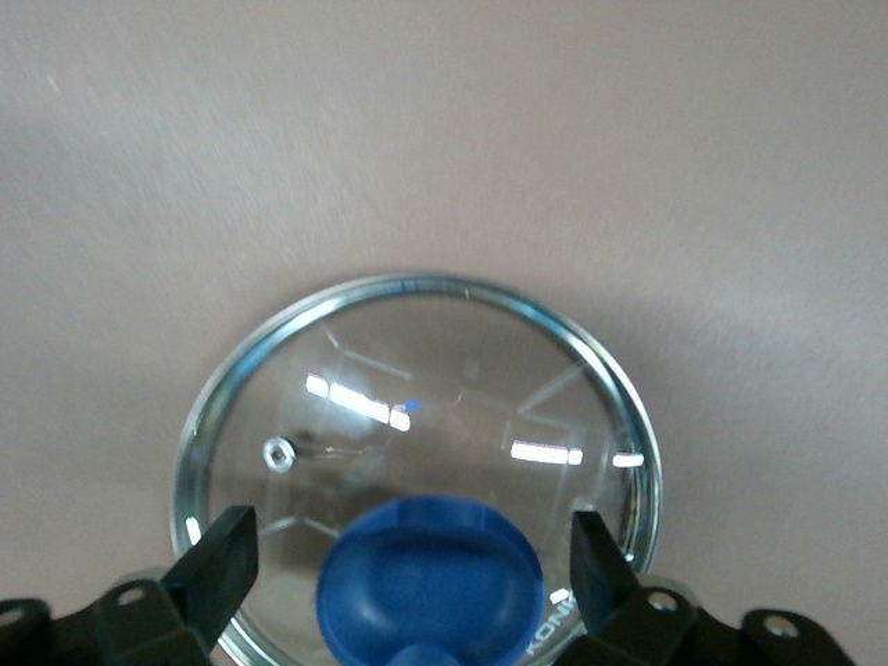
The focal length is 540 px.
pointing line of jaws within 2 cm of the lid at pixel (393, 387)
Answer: nope
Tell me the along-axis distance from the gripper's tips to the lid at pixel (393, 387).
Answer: 0.028 m
